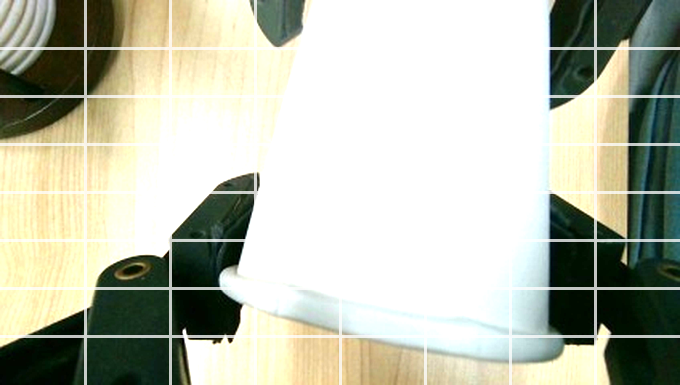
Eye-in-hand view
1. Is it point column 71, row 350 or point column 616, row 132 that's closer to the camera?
Point column 71, row 350
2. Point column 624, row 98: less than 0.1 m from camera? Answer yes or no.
No
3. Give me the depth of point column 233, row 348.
~0.156 m
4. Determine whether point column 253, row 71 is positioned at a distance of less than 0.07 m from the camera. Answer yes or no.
No
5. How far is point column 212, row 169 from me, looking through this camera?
~0.160 m
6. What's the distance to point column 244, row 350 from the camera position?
~0.156 m
